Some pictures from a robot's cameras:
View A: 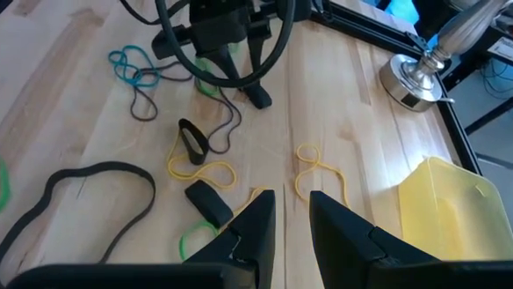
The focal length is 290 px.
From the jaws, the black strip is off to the left as seen in the photo.
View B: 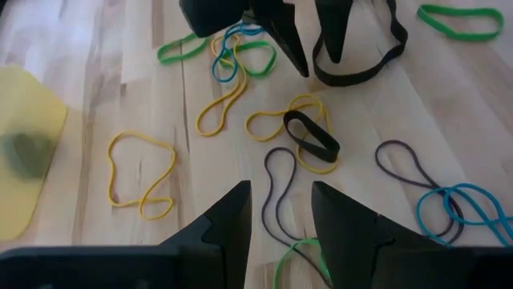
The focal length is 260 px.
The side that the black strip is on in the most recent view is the right.
